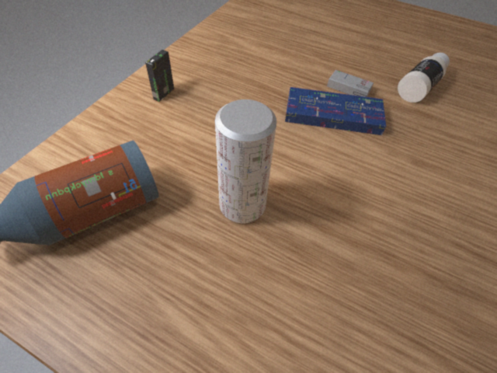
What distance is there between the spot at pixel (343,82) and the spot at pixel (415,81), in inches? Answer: 4.0 inches.
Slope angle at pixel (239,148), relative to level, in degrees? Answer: 90°.
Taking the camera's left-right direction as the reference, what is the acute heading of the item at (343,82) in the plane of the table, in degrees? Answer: 30°.
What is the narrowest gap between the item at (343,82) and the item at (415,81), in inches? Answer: 1.4 inches.
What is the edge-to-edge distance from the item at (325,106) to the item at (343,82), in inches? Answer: 0.6 inches.
